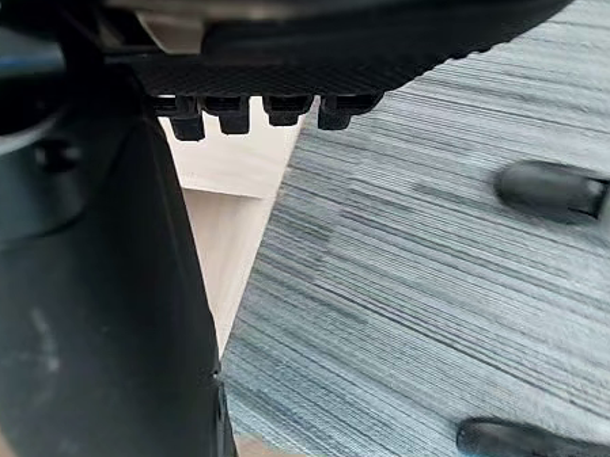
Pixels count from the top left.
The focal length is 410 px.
A string stretched from the spot at pixel (484, 281) to the spot at pixel (412, 105) would measure 10.7 in.
Measured from the camera, the spot at pixel (174, 60) is 2.6 in away.
Measured from the camera, the closer of the spot at pixel (412, 105) and the spot at pixel (385, 4) is the spot at pixel (385, 4).
From where the picture was taken, the spot at pixel (484, 281) is about 23.0 in away.
In camera coordinates, the spot at pixel (152, 170) has a depth of 2.9 in.
The photo places the spot at pixel (169, 364) at a depth of 3.3 in.
Measured from the camera, the spot at pixel (215, 266) is 27.8 in away.
